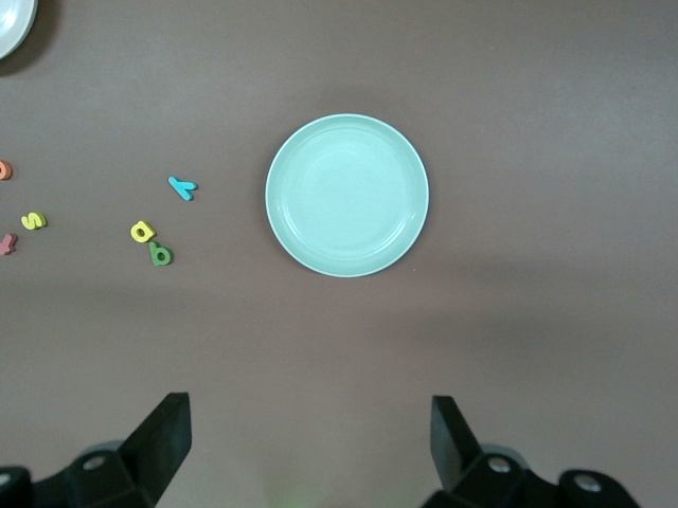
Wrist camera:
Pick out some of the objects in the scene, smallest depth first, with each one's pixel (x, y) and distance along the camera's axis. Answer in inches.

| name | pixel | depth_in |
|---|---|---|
| orange letter | [5, 169] | 20.1 |
| turquoise plate | [346, 195] | 20.4 |

